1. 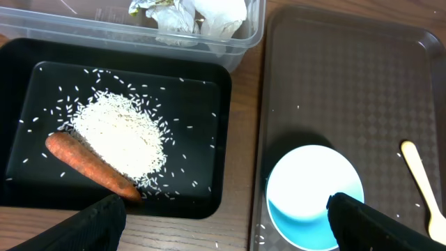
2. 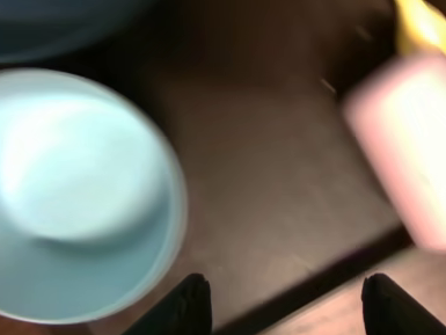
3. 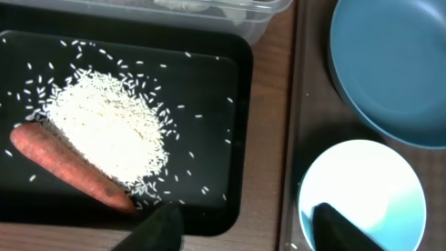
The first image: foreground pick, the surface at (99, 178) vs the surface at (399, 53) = surface at (99, 178)
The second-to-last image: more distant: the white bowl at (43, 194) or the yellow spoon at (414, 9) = white bowl
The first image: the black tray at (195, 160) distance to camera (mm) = 299
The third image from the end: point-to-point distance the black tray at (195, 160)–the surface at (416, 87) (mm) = 368
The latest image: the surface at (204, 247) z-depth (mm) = 293
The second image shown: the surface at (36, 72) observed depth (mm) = 176
